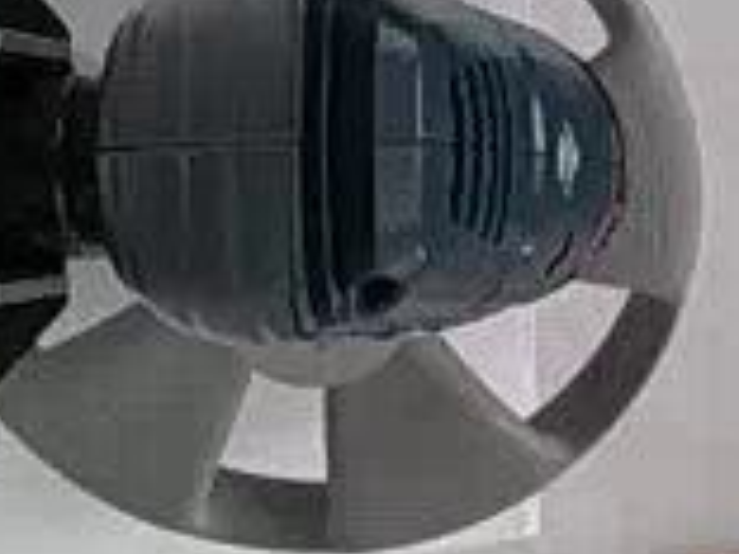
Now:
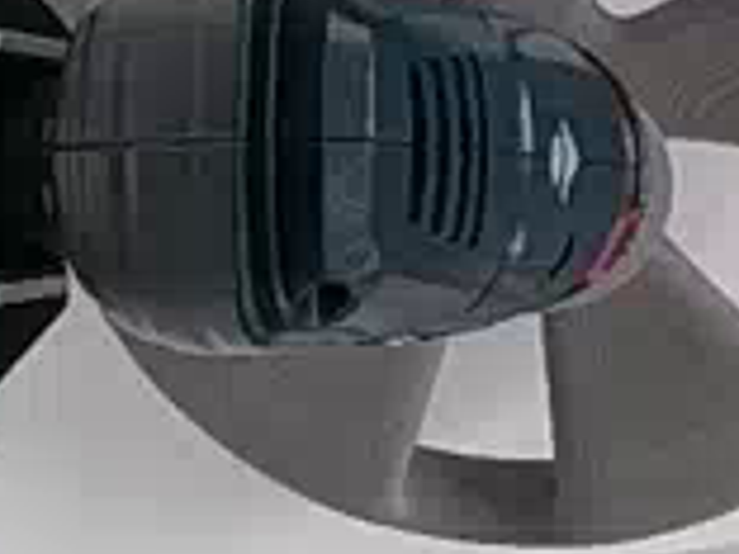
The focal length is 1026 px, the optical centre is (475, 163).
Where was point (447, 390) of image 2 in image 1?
[252, 417]
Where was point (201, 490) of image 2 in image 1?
[29, 496]
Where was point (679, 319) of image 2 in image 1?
[428, 385]
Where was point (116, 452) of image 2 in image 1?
out of view
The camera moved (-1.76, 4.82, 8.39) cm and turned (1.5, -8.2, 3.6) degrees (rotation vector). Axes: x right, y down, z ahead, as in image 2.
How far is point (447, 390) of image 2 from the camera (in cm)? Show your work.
Match in image 1: (252, 417)
Lens distortion: small
Corrected for the turn = (252, 417) rotated by (-1.5, 8.2, -3.6) degrees = (418, 449)
Disparity in y = 449 - 390 = 59 px
Pixels from centre = 449 - 163 = 286 px
Depth = (focal length * move down - pixels from centre * move ahead) / disparity = (1026 * 4.82 - 286 * 8.39) / 59 = (4945.32 - 2399.54) / 59 = 2545.78 / 59 = 43.1 cm
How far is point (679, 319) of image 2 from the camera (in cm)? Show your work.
Match in image 1: (428, 385)
Lens distortion: small
Corrected for the turn = (428, 385) rotated by (-1.5, 8.2, -3.6) degrees = (590, 412)
Disparity in y = 412 - 319 = 93 px
Pixels from centre = 412 - 163 = 249 px
Depth = (focal length * move down - pixels from centre * move ahead) / disparity = (1026 * 4.82 - 249 * 8.39) / 93 = (4945.32 - 2089.11) / 93 = 2856.21 / 93 = 30.7 cm
